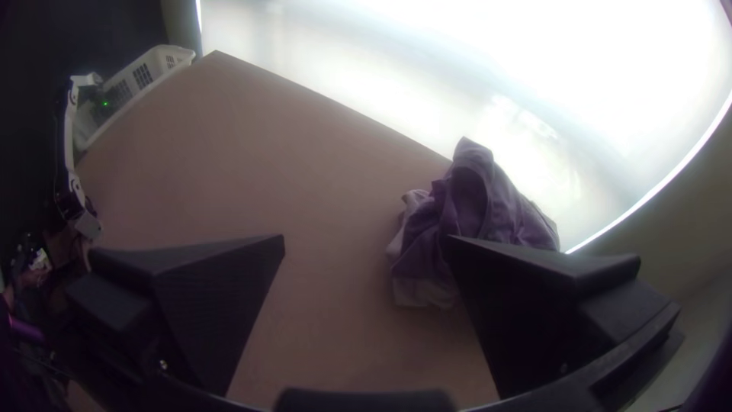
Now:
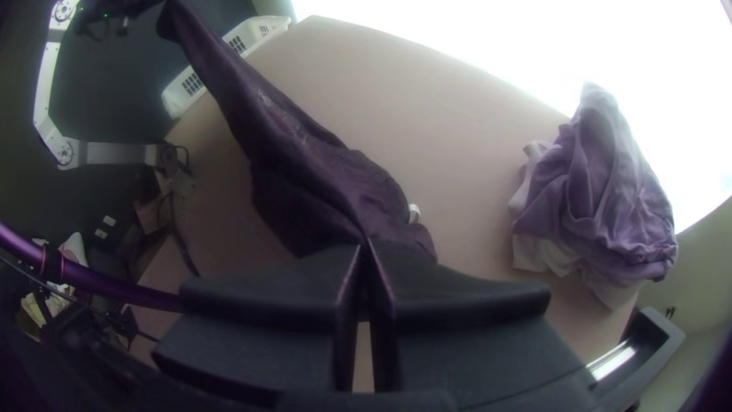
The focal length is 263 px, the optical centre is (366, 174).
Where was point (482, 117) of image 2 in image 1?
[364, 166]
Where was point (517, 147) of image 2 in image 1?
[396, 195]
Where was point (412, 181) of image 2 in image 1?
[296, 230]
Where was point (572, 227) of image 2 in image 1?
[446, 270]
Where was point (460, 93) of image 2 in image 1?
[345, 143]
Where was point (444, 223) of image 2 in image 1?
[328, 269]
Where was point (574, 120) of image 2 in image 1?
[447, 176]
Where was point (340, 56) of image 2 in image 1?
[236, 99]
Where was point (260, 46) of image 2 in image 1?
[166, 80]
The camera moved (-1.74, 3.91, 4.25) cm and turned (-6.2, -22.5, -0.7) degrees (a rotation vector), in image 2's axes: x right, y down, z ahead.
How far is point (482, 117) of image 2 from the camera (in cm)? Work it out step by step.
Match in image 1: (364, 166)
Lens distortion: too large to triangulate
Estimated depth ≈ 48.3 cm
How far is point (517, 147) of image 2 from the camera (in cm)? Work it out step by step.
Match in image 1: (396, 195)
Lens distortion: too large to triangulate
Estimated depth ≈ 43.6 cm
